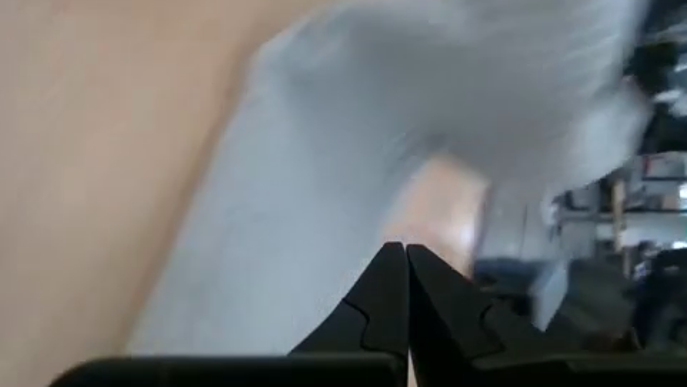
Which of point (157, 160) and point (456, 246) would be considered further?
point (456, 246)

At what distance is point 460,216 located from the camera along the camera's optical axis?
0.363m

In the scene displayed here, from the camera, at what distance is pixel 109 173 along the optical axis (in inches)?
4.83

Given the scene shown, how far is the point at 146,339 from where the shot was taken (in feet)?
0.434

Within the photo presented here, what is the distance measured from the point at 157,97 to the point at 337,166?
0.087 meters

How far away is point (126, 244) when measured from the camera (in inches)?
4.99

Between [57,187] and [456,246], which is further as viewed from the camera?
[456,246]

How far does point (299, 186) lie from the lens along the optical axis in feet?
0.621

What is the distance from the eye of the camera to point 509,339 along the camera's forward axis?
0.062 m

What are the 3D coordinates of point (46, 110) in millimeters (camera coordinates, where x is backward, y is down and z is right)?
(-110, -19, -69)

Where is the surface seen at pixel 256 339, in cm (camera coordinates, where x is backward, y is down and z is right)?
(-17.3, 5.4, -3.2)

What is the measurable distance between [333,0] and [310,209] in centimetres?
9.6

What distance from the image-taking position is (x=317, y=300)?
0.671 feet

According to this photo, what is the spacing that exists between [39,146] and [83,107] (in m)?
0.014

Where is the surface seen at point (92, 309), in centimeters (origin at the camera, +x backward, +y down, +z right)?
(-11.9, 2.9, -6.3)

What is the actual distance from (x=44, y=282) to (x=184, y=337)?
0.151ft

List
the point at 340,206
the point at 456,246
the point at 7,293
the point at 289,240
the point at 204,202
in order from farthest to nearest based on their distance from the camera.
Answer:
the point at 456,246, the point at 340,206, the point at 289,240, the point at 204,202, the point at 7,293

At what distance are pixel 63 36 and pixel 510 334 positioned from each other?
11.8 centimetres

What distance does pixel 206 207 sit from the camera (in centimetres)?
15.0

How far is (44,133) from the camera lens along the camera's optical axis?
11.0cm

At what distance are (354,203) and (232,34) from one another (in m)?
0.096

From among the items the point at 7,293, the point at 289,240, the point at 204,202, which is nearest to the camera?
the point at 7,293

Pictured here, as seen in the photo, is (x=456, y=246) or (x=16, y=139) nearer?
(x=16, y=139)
